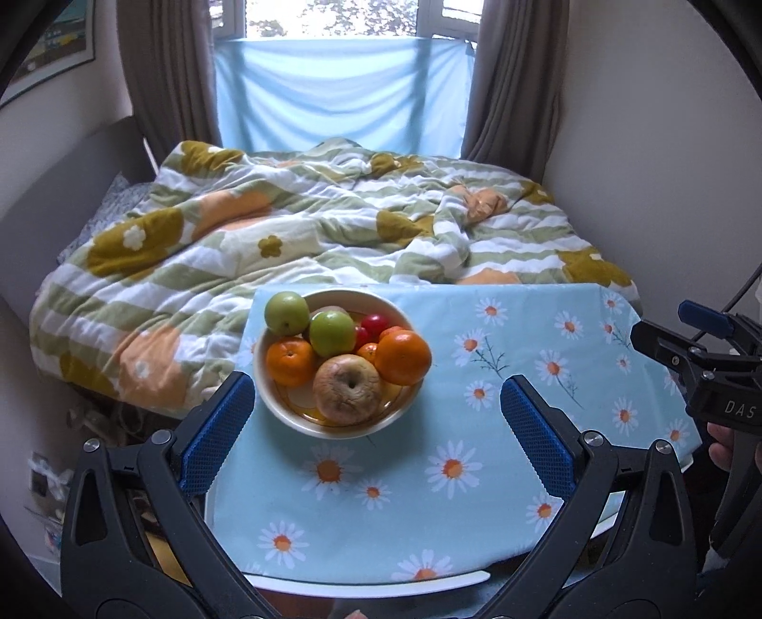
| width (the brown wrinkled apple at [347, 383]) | 6.7 centimeters |
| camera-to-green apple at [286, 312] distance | 32.0 centimeters |
